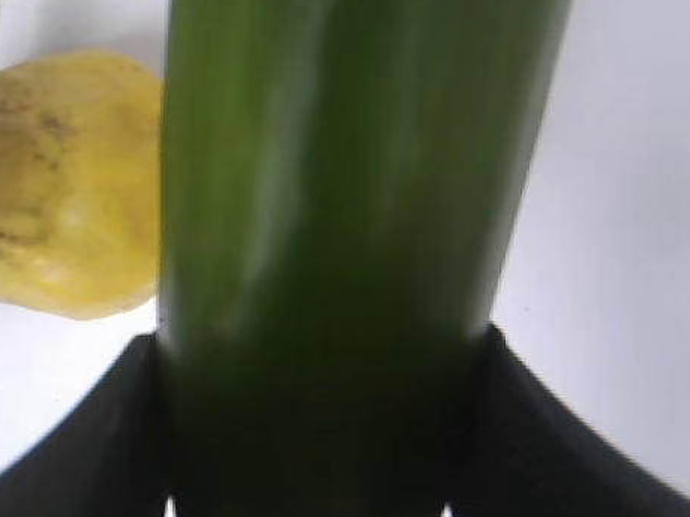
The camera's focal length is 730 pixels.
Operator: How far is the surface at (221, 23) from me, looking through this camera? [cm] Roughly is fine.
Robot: Roughly 8 cm
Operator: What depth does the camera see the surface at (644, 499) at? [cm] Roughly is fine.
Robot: Roughly 7 cm
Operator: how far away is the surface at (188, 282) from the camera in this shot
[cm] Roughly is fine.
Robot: Roughly 9 cm
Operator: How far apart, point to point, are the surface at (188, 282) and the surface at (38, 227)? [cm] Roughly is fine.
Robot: Roughly 7 cm
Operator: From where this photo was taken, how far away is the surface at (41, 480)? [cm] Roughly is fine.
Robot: Roughly 7 cm
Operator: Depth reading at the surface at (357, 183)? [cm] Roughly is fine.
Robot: Roughly 8 cm
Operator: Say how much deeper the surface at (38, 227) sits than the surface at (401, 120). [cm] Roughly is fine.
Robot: Roughly 7 cm
